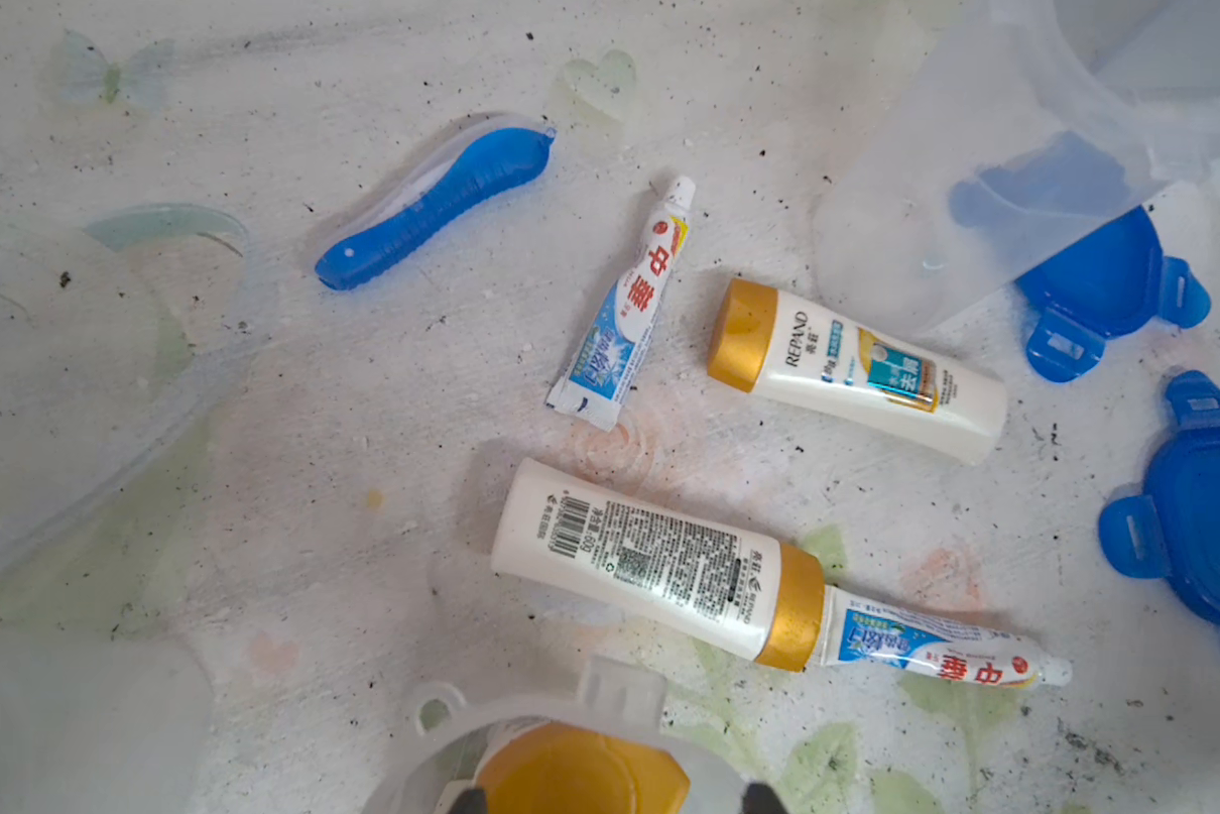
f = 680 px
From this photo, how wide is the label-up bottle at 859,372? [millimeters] 33 millimeters
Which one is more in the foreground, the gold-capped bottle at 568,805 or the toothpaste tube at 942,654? the gold-capped bottle
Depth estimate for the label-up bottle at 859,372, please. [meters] 0.259 meters
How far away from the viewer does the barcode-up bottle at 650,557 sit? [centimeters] 22.9 centimeters
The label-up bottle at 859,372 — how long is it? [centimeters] 11.7 centimeters
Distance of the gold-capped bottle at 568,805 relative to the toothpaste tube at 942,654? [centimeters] 17.6 centimeters
